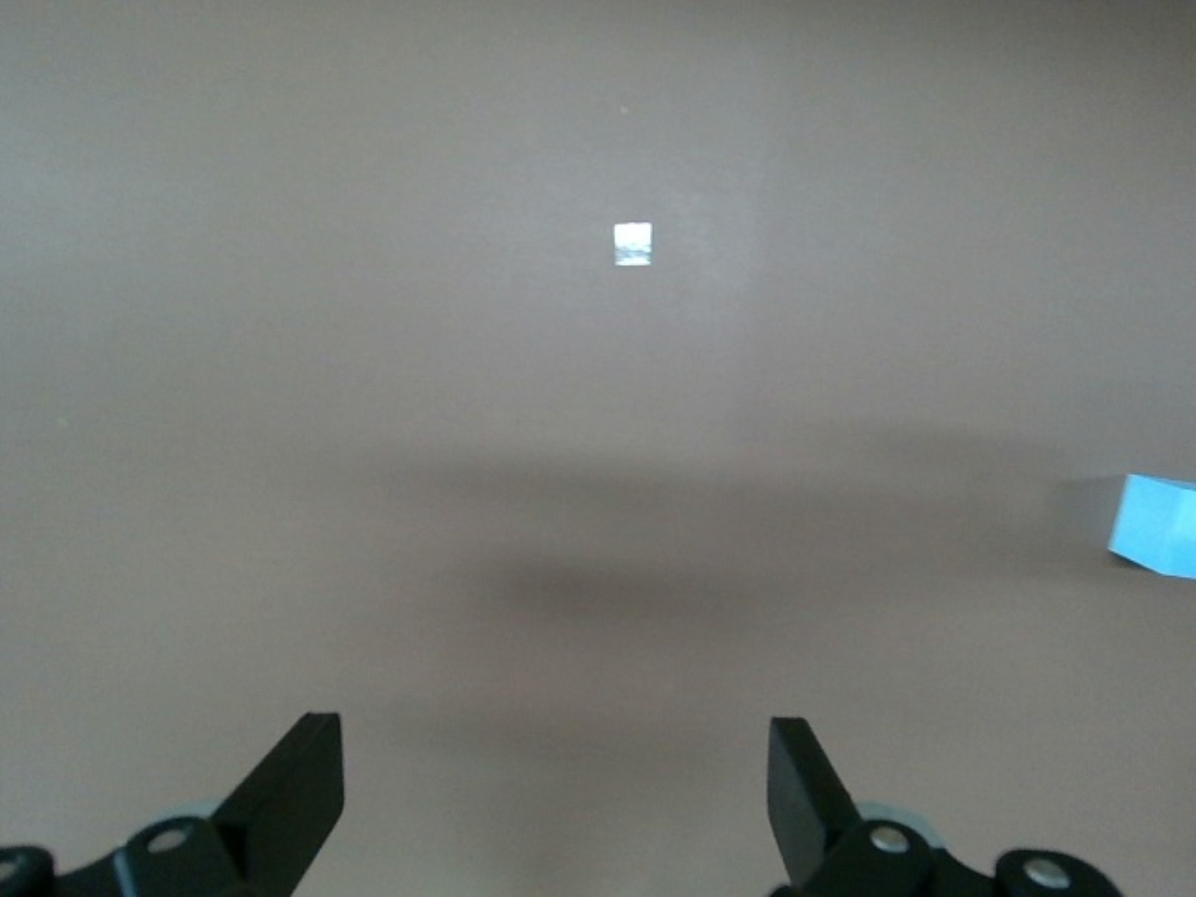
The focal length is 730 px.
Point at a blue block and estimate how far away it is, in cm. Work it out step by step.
Location: (1157, 524)
Edges: (1150, 569), (1167, 481)
Apparent size = √((1167 - 1150)² + (569 - 481)²) = 90 px
Real size ≈ 6.5 cm
Distance from the camera = focal length · real size / apparent size = 730 · 6.5 / 90 = 52.7 cm
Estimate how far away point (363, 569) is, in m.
0.59
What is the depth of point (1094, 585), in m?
0.56
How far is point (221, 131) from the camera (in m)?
0.53
